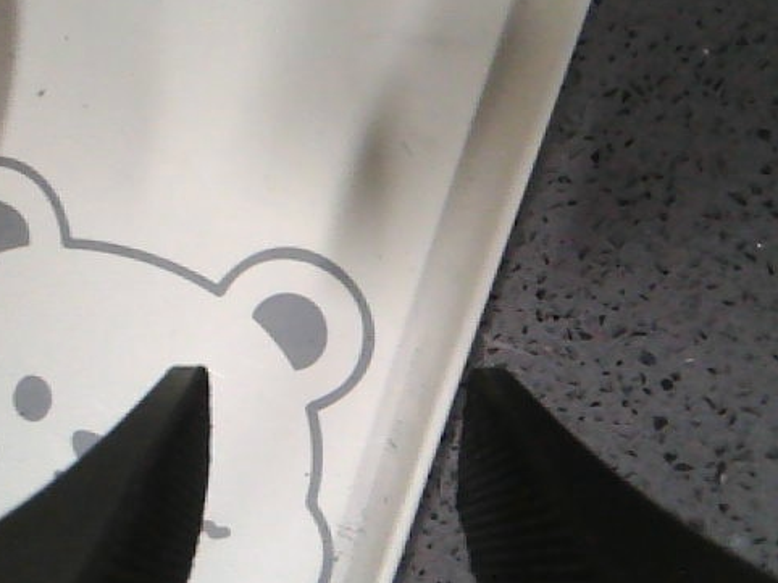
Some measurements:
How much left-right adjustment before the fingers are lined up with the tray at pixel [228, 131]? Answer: Left by 22 mm.
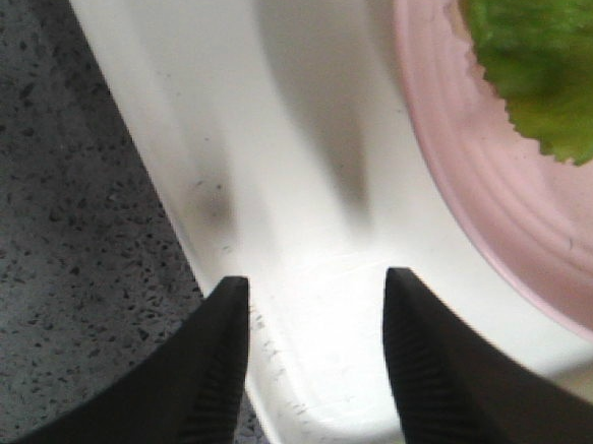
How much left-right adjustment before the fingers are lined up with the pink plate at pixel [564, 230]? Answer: Right by 76 mm.
